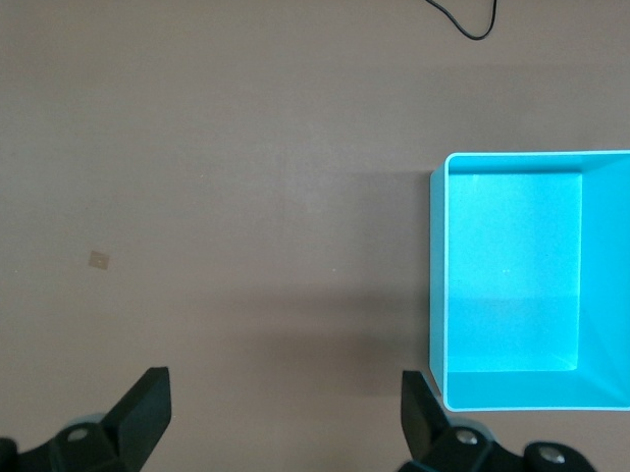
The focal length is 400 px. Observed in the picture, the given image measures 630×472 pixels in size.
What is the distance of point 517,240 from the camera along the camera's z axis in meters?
0.577

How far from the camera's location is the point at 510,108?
571mm

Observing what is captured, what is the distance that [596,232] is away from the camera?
547mm

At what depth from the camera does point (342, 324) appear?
0.588m

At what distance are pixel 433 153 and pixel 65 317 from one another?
1.988 ft

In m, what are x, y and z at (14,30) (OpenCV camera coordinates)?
(-0.444, -0.305, 0.581)

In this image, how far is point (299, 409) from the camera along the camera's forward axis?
59.5cm

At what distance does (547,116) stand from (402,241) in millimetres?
279

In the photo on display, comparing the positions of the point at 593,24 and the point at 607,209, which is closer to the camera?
the point at 607,209

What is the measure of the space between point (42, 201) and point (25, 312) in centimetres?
17.2

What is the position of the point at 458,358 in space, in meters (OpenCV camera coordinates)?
(0.214, 0.183, 0.586)

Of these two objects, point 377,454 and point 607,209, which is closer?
point 607,209

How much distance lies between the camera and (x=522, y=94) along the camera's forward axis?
1.868 feet

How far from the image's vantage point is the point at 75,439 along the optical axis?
103mm

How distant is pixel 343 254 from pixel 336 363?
164 mm

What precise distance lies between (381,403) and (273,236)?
0.299 meters

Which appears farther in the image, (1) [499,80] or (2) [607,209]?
(1) [499,80]

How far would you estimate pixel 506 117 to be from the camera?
571mm

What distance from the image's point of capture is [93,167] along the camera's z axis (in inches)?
23.10

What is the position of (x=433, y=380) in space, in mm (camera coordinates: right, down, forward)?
(178, 217, 587)

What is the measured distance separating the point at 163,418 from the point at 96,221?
532mm
